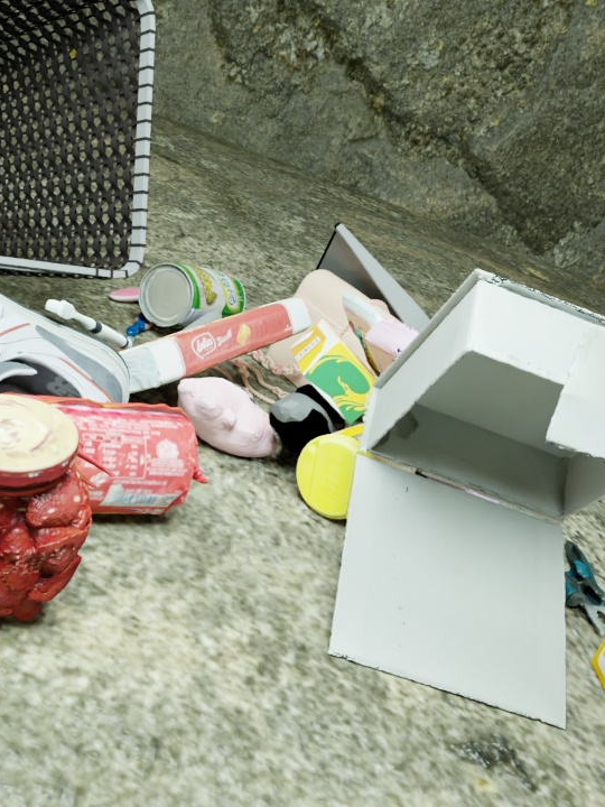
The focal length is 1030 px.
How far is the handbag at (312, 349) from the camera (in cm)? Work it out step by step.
Edge pixels: (353, 277), (286, 378)
Real size ≈ 12.1 cm
Size in the image = √((353 − 286)² + (378 − 277)²) = 121 px
Depth = focal length × real size / size in the image = 1030 × 12.1 / 121 = 103.0 cm
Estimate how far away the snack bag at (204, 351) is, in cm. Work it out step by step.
Edge pixels: (128, 372), (310, 312)
Real size ≈ 16.9 cm
Size in the image = √((310 − 128)² + (372 − 312)²) = 192 px
Depth = focal length × real size / size in the image = 1030 × 16.9 / 192 = 90.7 cm
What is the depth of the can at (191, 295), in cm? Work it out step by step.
Edge pixels: (139, 295), (245, 295)
Real size ≈ 11.3 cm
Size in the image = 245 − 139 = 106 px
Depth = focal length × real size / size in the image = 1030 × 11.3 / 106 = 109.8 cm
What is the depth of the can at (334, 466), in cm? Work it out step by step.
Edge pixels: (357, 424), (333, 520)
Real size ≈ 8.1 cm
Size in the image = √((357 − 333)² + (520 − 424)²) = 99 px
Depth = focal length × real size / size in the image = 1030 × 8.1 / 99 = 84.3 cm
